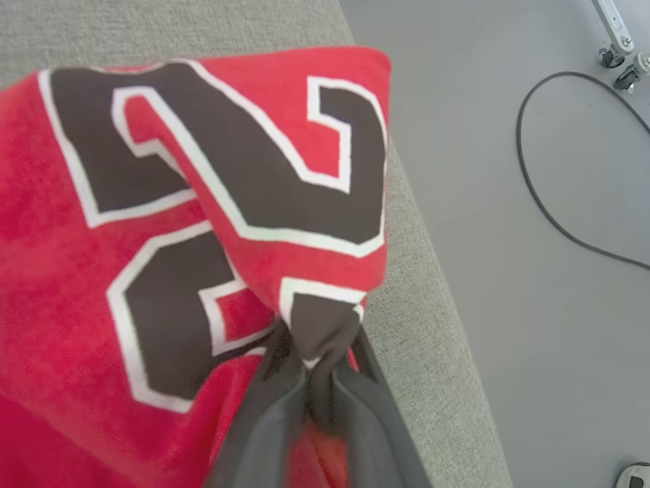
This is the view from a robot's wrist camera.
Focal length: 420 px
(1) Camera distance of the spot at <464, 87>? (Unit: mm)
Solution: Estimated at 633 mm.
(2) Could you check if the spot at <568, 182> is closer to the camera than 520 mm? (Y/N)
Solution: N.
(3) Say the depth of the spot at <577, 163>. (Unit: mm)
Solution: Somewhere near 679 mm.
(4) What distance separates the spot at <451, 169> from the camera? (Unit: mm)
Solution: Estimated at 583 mm.
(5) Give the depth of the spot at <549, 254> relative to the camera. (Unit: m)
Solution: 0.606 m.
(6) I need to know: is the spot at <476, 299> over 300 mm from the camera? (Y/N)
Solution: Y.
